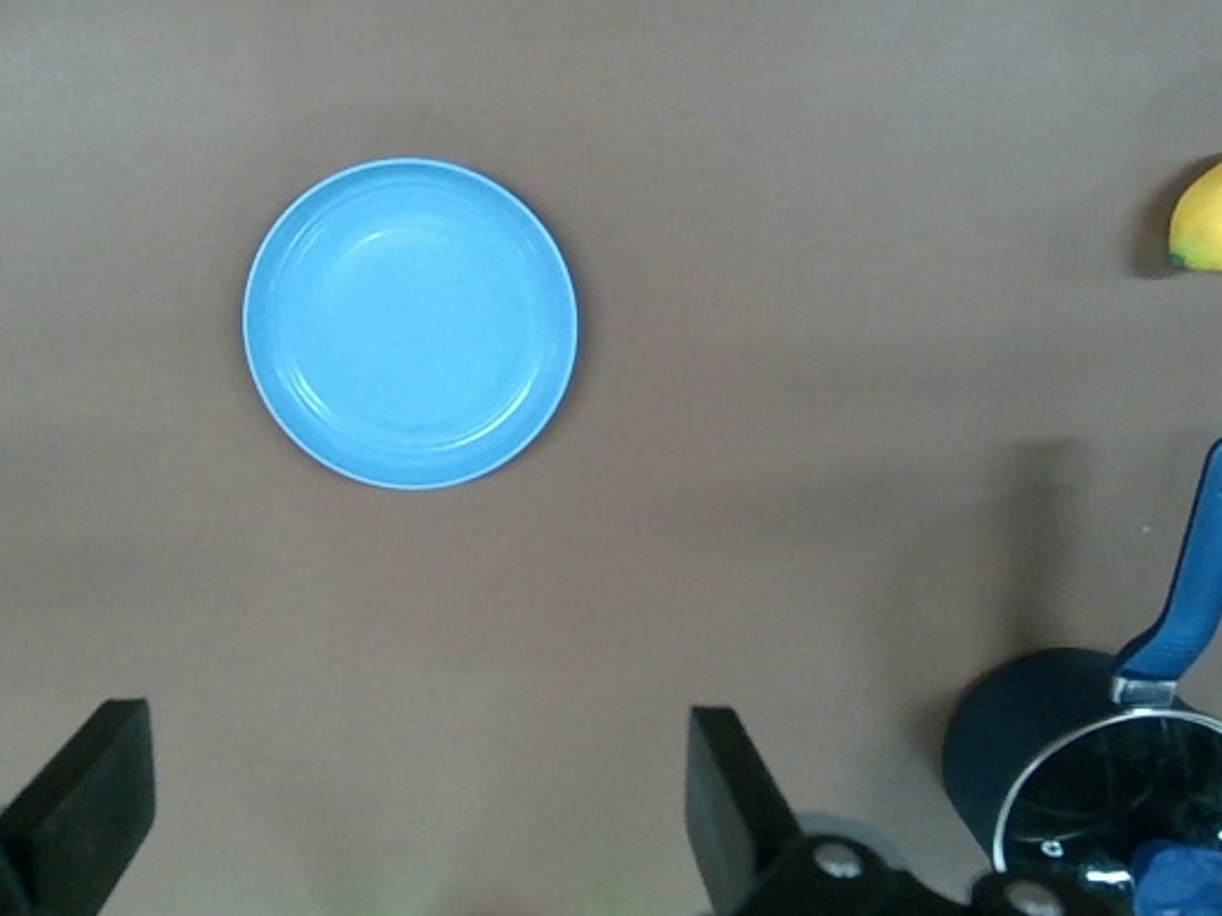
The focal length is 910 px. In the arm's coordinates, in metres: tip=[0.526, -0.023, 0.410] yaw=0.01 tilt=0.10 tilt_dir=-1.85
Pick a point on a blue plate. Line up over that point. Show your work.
Blue plate: pixel (413, 323)
Where the gripper would land: (482, 357)
Error right in the picture ≈ -0.042 m
Error up in the picture ≈ 0.020 m
Picture right, in the arm's axes = (cos(yaw), sin(yaw)) = (cos(0.01), sin(0.01)) = (1.000, 0.010)
Picture up, in the arm's axes = (-sin(yaw), cos(yaw)) = (-0.010, 1.000)
Move = error right × picture right + error up × picture up = -0.042 × (1.000, 0.010) + 0.020 × (-0.010, 1.000) = (-0.042, 0.020) m
Target = tip + move = (0.526, -0.023) + (-0.042, 0.020) = (0.484, -0.003) m
Distance to move = √((-0.042)² + 0.020²) = 0.047 m
Lined up to begin with (within 0.02 m)? 0.047 ≥ 0.02, so no
